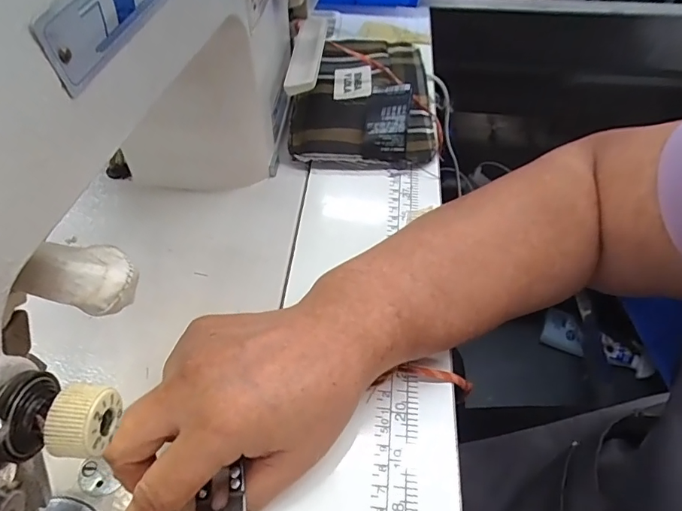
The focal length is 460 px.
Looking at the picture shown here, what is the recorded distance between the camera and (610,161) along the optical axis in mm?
294

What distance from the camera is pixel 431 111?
1.434 feet

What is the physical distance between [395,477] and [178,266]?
0.640 ft

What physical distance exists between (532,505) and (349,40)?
47.0 centimetres

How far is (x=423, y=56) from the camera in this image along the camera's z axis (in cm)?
50.6

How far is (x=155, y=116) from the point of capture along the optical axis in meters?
0.32

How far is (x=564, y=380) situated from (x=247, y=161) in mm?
1031

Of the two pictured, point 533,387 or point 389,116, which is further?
point 533,387

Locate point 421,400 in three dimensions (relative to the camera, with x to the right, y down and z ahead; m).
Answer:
(0.045, 0.081, 0.261)

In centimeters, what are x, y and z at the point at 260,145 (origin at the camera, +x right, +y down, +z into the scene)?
(-6.2, -8.5, 36.0)

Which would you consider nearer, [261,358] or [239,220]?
[261,358]

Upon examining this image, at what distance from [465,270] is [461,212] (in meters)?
0.04

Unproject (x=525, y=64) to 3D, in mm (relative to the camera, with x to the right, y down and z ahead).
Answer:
(350, -364, 881)

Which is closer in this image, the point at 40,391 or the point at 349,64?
the point at 40,391

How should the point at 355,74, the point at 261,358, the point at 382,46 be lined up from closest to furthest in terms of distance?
the point at 261,358 < the point at 355,74 < the point at 382,46

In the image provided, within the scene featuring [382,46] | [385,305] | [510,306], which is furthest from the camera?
[382,46]

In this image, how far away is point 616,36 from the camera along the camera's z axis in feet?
2.18

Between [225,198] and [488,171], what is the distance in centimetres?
77.0

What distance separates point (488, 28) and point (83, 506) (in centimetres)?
78.4

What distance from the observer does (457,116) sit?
1.24m

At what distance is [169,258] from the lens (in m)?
0.33

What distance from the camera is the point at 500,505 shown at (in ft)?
1.23

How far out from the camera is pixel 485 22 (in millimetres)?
704
